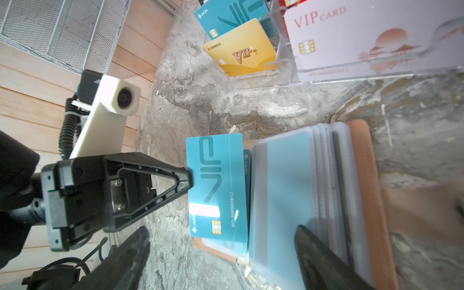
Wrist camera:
What is the projected distance from the fingertips to the teal card located at (215, 185) along the approach direction?
A: 3.4 cm B: 2.4 cm C: 6.9 cm D: 4.9 cm
D

How far is the teal card located at (215, 185) laterally from where the fingertips are in centimeters?
0.3 cm left

